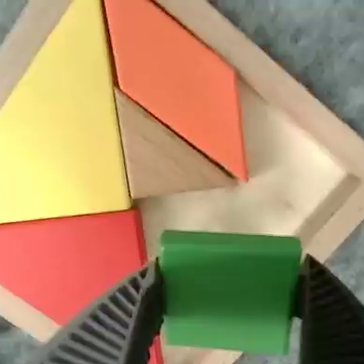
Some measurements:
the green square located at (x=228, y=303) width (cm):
3.4
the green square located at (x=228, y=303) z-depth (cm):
11.3
